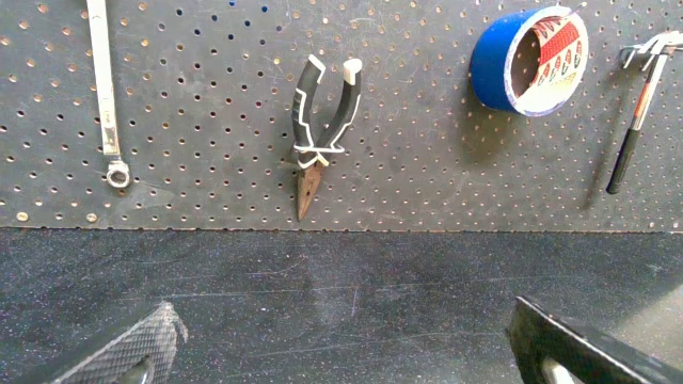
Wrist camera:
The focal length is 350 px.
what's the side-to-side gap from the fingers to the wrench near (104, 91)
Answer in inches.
Maybe 7.8 inches left.

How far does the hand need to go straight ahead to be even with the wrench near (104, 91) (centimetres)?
Estimated 19.9 centimetres.

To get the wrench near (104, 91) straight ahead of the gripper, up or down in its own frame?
Shift up.

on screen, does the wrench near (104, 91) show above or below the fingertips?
In the camera image, the wrench near (104, 91) is above the fingertips.

